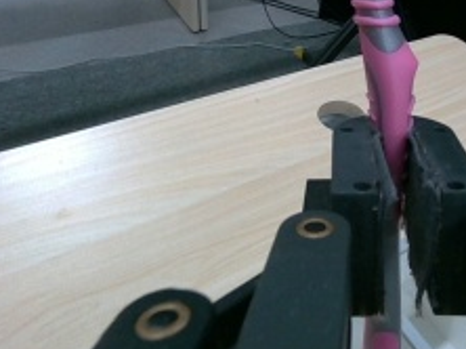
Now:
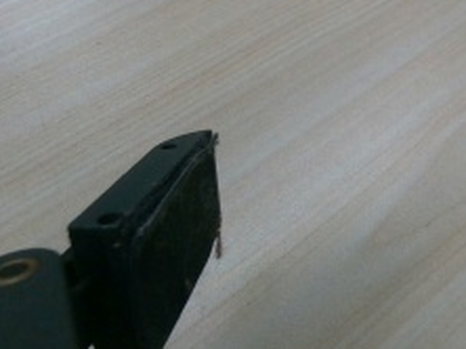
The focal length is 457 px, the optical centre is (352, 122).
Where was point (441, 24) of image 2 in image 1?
out of view
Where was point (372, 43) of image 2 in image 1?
out of view
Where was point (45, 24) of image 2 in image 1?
out of view
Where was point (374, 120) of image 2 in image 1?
out of view
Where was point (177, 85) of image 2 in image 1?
out of view
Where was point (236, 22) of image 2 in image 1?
out of view
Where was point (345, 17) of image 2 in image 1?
out of view
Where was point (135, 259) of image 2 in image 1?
on the gripper
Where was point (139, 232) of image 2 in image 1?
on the gripper
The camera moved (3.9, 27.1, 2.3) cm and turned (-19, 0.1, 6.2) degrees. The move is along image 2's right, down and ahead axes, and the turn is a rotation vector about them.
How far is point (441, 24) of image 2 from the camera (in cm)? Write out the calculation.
In image 1: out of view, so can't triangulate
Depth ≈ 18.8 cm
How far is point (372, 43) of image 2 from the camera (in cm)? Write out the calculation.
In image 1: out of view, so can't triangulate
Depth ≈ 17.9 cm
